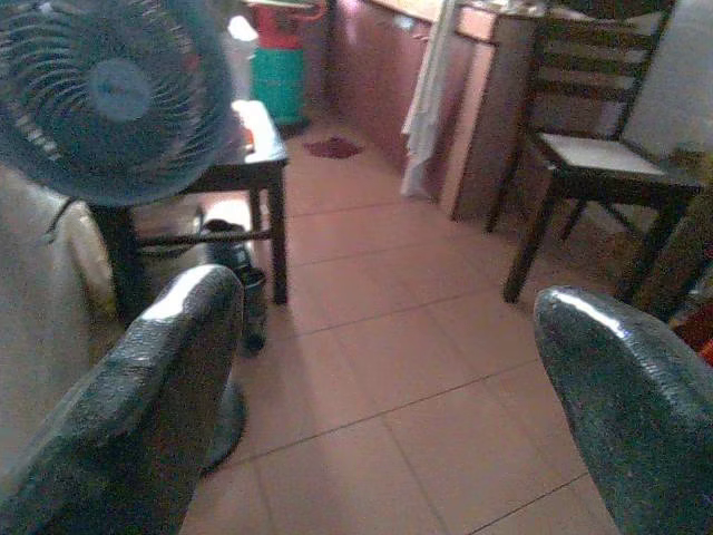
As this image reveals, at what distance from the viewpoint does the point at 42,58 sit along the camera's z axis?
411 millimetres

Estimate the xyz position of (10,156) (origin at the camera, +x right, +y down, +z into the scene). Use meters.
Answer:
(-0.327, -0.100, 0.417)

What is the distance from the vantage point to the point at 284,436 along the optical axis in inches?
34.76

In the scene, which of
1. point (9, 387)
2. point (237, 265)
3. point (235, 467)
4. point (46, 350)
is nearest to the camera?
point (9, 387)

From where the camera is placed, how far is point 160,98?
1.554 ft

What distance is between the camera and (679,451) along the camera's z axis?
0.197 feet

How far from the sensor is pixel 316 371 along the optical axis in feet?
3.31

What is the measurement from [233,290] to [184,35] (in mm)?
479

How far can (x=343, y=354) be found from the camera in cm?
105.7

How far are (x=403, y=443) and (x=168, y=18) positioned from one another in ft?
2.62

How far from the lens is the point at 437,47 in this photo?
1425 mm

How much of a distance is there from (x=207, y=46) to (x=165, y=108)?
0.270 ft

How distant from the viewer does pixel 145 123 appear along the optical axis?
1.547 ft

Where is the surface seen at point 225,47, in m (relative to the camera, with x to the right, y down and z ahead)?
(-0.152, -0.242, 0.501)

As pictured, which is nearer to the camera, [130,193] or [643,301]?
[130,193]

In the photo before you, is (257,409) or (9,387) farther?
(257,409)

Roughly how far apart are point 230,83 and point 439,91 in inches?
44.05

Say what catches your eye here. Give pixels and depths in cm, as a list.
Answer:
- small dark side table (263, 174): 93.6 cm
